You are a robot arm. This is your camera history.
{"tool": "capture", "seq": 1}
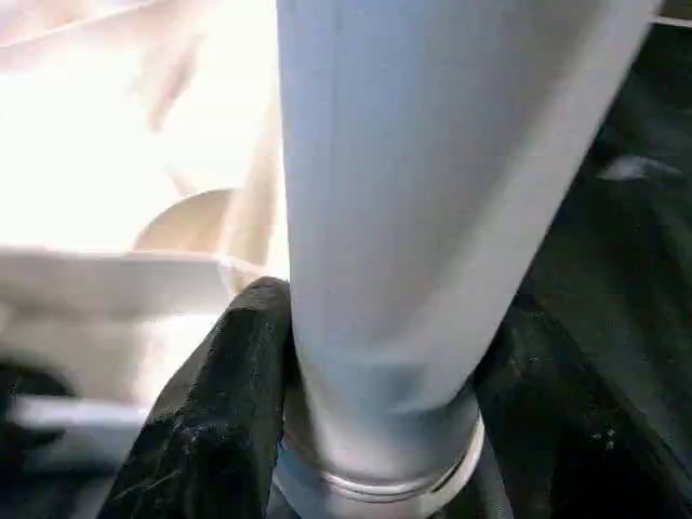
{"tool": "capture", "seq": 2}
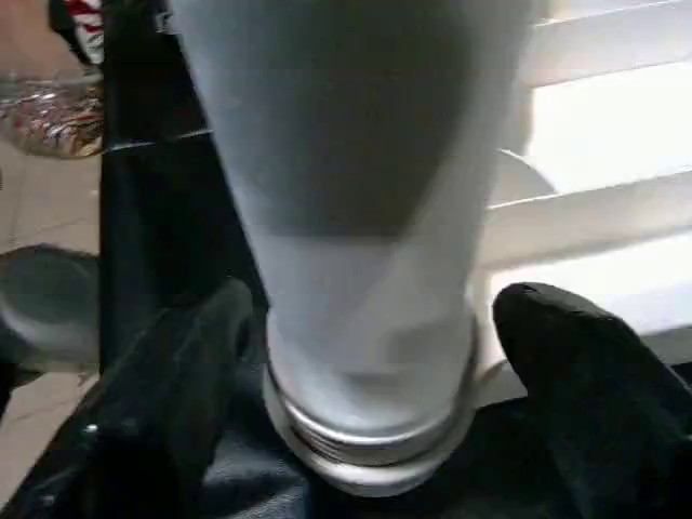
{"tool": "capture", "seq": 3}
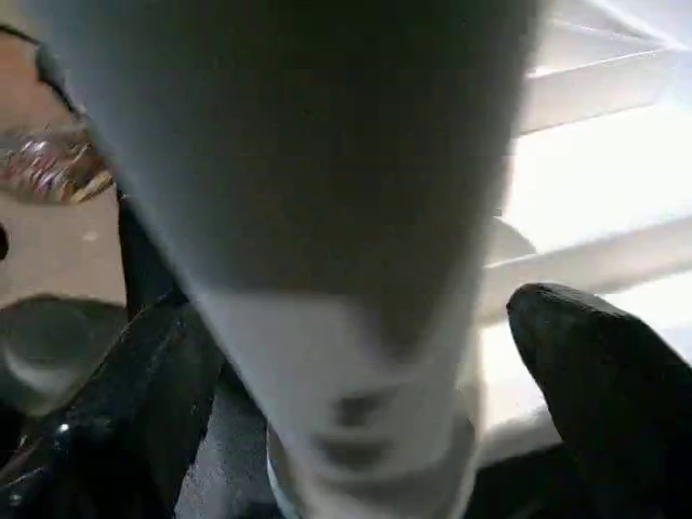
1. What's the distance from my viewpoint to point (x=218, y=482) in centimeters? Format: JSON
{"answer_cm": 16.1}
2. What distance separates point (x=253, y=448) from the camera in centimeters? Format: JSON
{"answer_cm": 16.8}
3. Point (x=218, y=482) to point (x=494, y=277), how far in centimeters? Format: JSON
{"answer_cm": 14.6}
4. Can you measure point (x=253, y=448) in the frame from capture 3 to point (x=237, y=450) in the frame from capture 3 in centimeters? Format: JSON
{"answer_cm": 0.6}
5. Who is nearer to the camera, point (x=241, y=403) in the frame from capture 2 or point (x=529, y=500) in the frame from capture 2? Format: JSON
{"answer": "point (x=529, y=500) in the frame from capture 2"}
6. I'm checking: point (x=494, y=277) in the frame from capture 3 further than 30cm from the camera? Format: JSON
{"answer": false}
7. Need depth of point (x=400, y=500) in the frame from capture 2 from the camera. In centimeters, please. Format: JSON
{"answer_cm": 13.4}
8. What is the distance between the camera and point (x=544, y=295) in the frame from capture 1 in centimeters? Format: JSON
{"answer_cm": 21.4}
